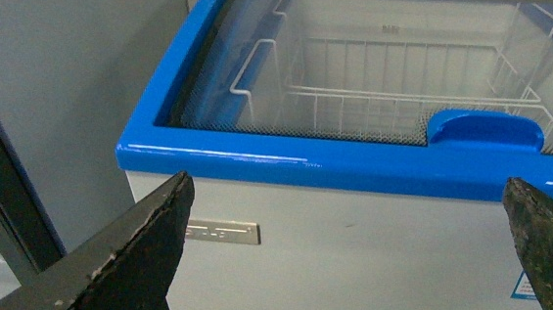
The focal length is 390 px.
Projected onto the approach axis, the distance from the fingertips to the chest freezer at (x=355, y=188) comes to 0.120 metres.
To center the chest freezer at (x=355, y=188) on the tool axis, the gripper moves 0.020 metres to the right and 0.108 metres down.
